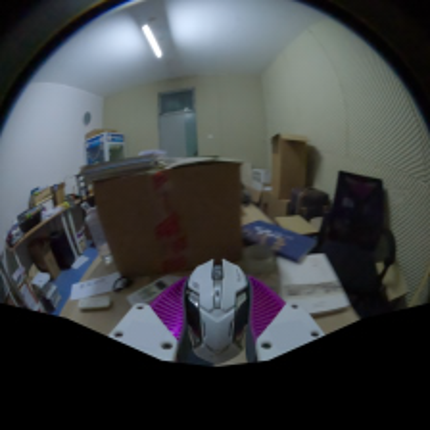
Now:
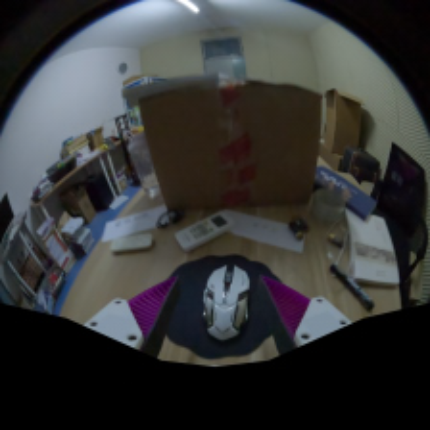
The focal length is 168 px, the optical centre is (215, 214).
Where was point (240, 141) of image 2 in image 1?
[171, 218]
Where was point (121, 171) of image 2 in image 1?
[81, 231]
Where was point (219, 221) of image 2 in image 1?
[161, 285]
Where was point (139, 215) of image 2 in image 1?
[98, 280]
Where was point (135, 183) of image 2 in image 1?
[93, 245]
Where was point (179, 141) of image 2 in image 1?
[123, 220]
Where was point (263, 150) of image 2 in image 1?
[191, 224]
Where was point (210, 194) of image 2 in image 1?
[152, 263]
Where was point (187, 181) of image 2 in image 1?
[132, 253]
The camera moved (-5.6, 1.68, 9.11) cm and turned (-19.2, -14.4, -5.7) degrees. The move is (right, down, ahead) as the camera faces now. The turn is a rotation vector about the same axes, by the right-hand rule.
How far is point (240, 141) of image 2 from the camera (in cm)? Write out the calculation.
Match in image 1: (171, 218)
Lens distortion: too large to triangulate
Estimated depth ≈ 33.9 cm
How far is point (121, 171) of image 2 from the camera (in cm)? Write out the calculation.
Match in image 1: (81, 231)
Lens distortion: too large to triangulate
Estimated depth ≈ 227.2 cm
